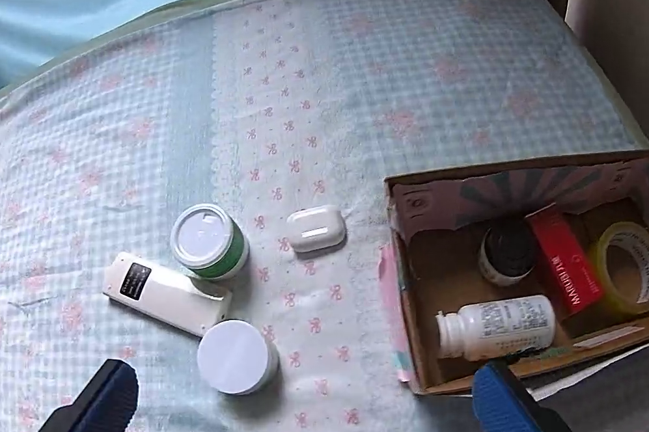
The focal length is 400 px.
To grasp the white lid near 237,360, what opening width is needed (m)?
0.07 m.

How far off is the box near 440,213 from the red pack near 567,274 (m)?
0.13 m.

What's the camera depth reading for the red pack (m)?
0.31 m.

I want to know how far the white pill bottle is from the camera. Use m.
0.29 m.

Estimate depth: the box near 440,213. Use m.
0.35 m.

